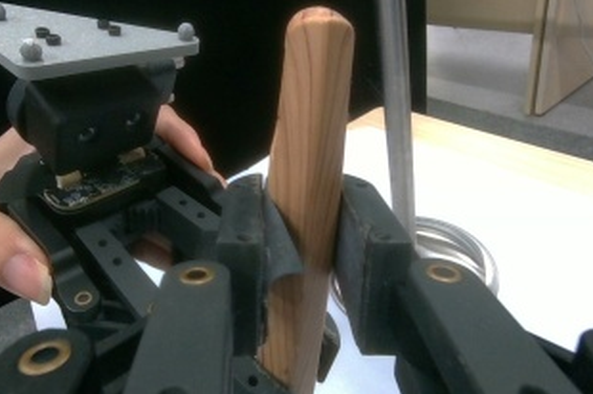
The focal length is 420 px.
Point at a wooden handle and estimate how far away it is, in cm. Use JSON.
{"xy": [318, 64], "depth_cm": 8.0}
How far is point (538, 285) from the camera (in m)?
0.339
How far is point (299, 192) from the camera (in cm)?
8.7
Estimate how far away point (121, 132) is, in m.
0.168
